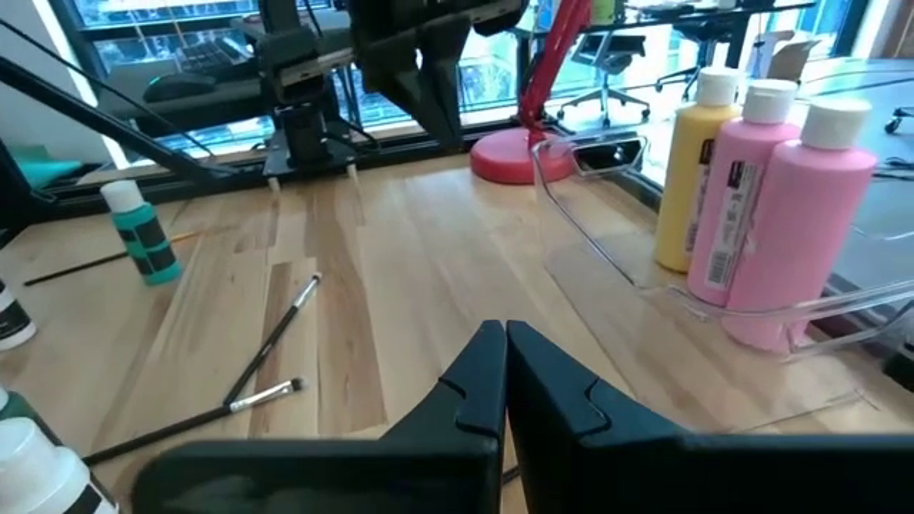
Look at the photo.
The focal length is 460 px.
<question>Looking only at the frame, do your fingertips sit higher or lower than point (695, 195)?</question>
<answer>The fingertips are lower in the frame.</answer>
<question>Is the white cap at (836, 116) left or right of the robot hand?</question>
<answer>Easy: right.</answer>
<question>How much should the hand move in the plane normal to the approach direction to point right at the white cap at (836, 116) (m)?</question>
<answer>Move the gripper 0.187 metres right and 0.040 metres up.</answer>
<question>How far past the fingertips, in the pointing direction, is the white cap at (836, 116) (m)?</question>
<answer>That'd be 0.160 metres.</answer>
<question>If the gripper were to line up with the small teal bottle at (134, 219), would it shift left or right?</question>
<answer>Left, as far as I can tell.</answer>
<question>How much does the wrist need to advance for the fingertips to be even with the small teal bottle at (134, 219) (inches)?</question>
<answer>Still 12.1 inches.</answer>
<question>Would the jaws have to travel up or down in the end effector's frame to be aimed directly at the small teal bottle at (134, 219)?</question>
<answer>The gripper should go down.</answer>
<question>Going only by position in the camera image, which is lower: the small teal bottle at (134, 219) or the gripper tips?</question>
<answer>In the camera image, the gripper tips appear lower than the small teal bottle at (134, 219).</answer>
